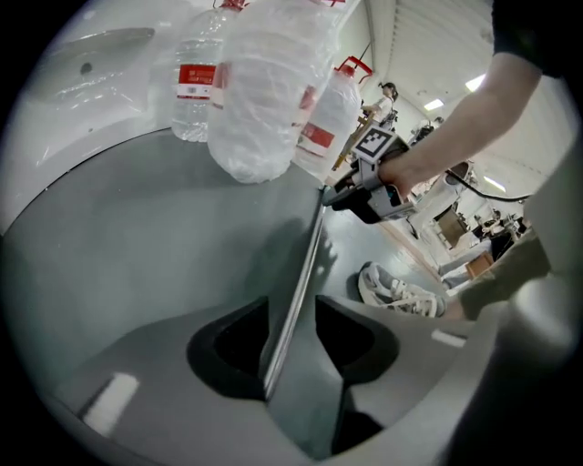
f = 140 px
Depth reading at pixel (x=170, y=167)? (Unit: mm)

around 270mm

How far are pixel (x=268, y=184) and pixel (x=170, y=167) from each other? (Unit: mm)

around 271mm

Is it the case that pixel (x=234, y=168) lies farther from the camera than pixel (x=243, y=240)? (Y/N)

Y

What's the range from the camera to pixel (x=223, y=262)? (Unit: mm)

around 200mm

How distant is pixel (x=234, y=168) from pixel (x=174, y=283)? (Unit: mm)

around 281mm

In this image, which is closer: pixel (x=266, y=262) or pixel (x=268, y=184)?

pixel (x=266, y=262)

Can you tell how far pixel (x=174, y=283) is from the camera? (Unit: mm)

around 155mm

